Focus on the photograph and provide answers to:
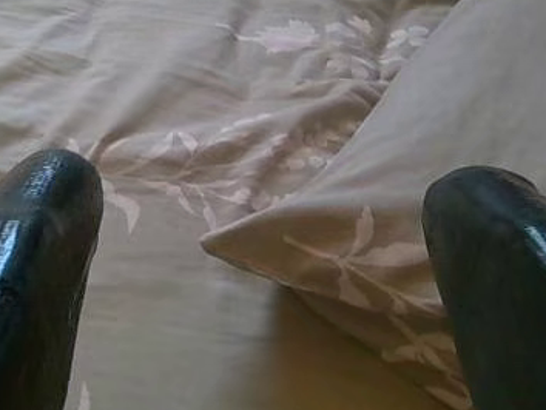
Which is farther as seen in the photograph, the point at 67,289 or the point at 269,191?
the point at 269,191

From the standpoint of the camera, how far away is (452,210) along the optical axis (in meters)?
0.098

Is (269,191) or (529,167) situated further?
(269,191)

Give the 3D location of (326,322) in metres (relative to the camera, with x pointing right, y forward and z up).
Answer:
(0.032, 0.393, -0.073)

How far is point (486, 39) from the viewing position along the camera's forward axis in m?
0.466

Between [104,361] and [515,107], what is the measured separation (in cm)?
29.8

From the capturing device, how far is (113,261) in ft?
1.317

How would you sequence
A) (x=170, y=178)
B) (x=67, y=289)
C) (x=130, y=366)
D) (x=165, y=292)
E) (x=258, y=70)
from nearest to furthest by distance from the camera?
(x=67, y=289) → (x=130, y=366) → (x=165, y=292) → (x=170, y=178) → (x=258, y=70)

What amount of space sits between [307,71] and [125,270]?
10.22 inches

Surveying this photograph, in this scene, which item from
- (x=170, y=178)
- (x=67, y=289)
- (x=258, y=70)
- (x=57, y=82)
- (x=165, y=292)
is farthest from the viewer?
(x=258, y=70)

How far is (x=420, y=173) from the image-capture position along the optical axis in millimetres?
353

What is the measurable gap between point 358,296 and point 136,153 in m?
0.210

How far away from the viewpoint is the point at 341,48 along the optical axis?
0.588 m

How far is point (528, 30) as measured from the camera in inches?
18.75

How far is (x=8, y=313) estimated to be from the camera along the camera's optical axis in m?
0.062

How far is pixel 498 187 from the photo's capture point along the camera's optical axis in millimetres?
92

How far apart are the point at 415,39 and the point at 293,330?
1.184 ft

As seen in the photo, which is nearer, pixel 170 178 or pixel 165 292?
pixel 165 292

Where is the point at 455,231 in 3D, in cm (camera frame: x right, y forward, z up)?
(2.7, 9.6, -0.4)

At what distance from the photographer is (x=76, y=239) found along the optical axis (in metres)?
0.084

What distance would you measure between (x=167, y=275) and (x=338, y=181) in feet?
0.426

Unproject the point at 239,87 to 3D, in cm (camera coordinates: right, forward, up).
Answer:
(-2.9, 52.8, 10.1)

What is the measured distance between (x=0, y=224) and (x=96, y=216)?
2.5 centimetres
